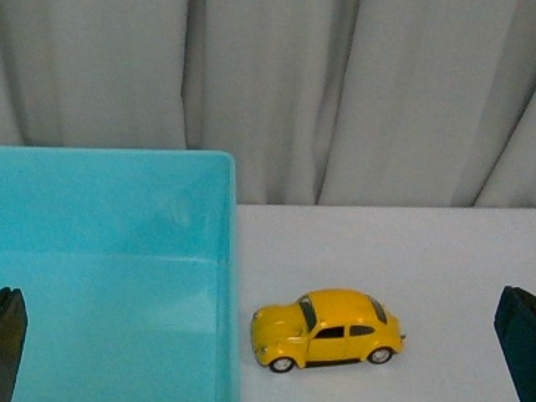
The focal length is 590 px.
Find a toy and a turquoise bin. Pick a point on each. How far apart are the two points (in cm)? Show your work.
Toy: at (337, 326), depth ≈ 38.7 cm
Turquoise bin: at (115, 240), depth ≈ 49.3 cm
Offset in the image plane ≈ 16.7 cm
Depth offset = 49.3 − 38.7 = 10.6 cm
Total distance = √(offset in the image plane² + depth offset²) = √(16.7² + 10.6²) = 19.8 cm
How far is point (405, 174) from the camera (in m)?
0.55
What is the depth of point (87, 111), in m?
0.51
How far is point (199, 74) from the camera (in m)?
0.49
